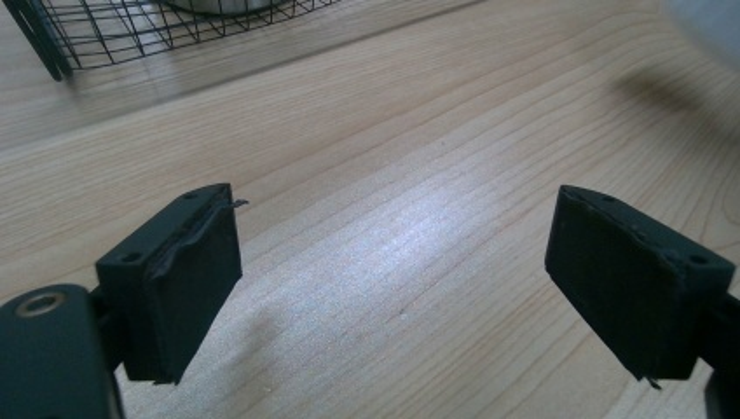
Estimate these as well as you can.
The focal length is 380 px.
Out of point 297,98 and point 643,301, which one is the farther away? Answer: point 297,98
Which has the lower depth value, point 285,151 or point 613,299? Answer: point 613,299
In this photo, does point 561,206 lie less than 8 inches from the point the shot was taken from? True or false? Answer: true
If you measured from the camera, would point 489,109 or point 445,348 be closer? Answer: point 445,348
